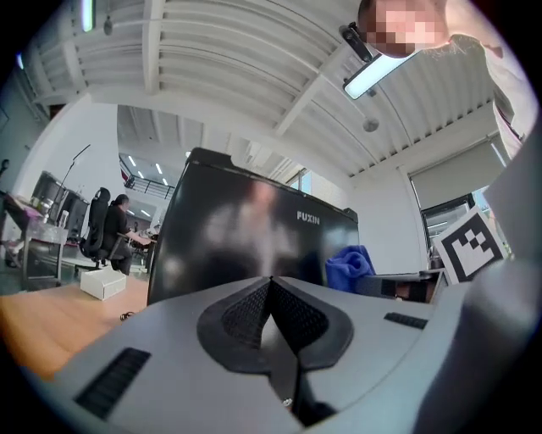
Tell me the distance from the camera to pixel 236,247.
A) 23.7 centimeters
B) 15.6 centimeters
C) 36.0 centimeters
D) 10.3 centimeters
B) 15.6 centimeters
the depth at pixel 351,254?
A) 10.0 centimeters
B) 17.2 centimeters
B) 17.2 centimeters
Give me the range from the camera to pixel 354,145.
A) 80.7 centimeters
B) 16.9 centimeters
C) 176.3 centimeters
D) 37.0 centimeters
C) 176.3 centimeters
Is pixel 169,213 or pixel 289,176 the nearer one?
A) pixel 169,213
B) pixel 289,176
A) pixel 169,213
Please tell me the depth of pixel 166,258 as seen from the camera.
A) 11.9 centimeters
B) 25.0 centimeters
A) 11.9 centimeters
